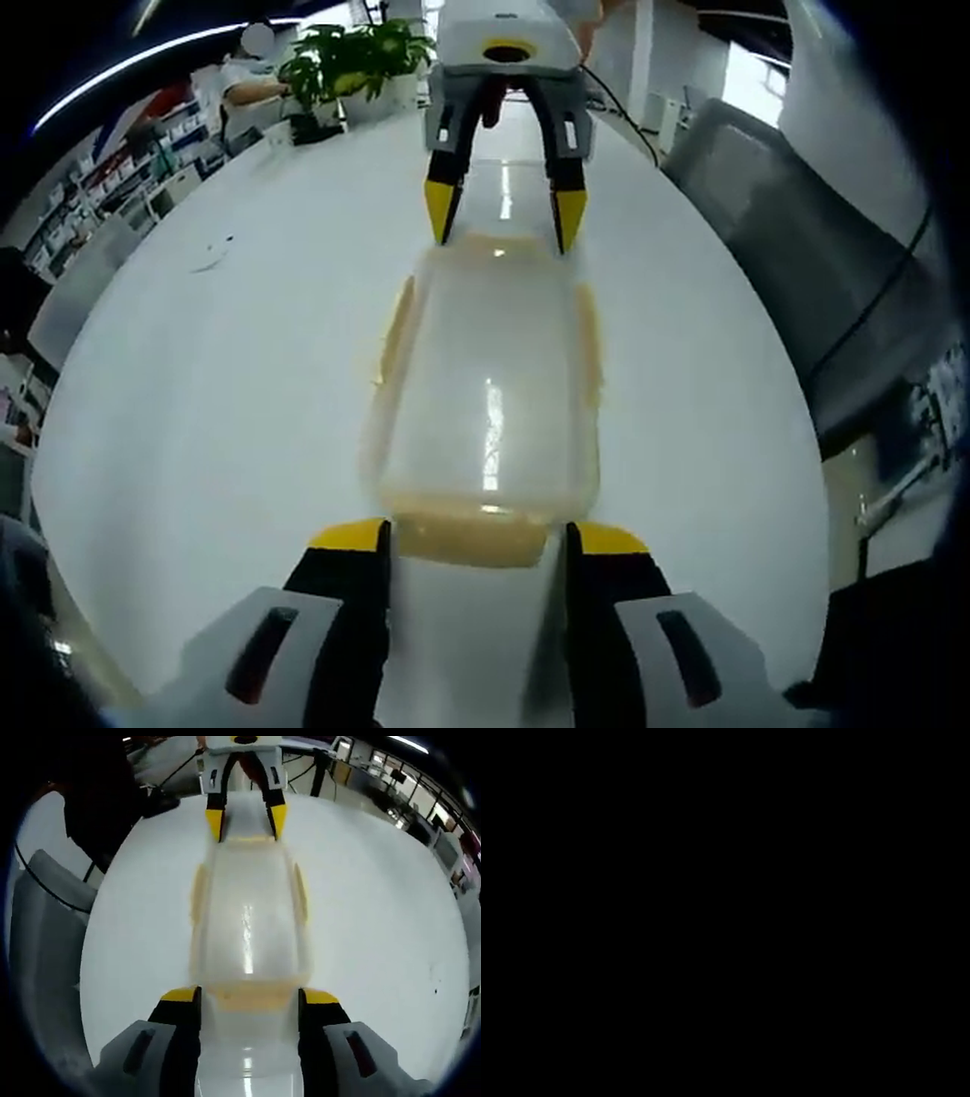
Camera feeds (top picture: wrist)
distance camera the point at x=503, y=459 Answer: about 14.4 cm
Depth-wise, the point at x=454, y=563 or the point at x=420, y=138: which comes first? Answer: the point at x=454, y=563
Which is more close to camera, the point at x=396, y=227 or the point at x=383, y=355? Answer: the point at x=383, y=355
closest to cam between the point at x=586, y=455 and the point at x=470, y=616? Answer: the point at x=470, y=616
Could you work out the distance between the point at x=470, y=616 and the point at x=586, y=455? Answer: about 9.2 cm
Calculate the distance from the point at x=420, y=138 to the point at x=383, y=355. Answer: about 45.1 cm
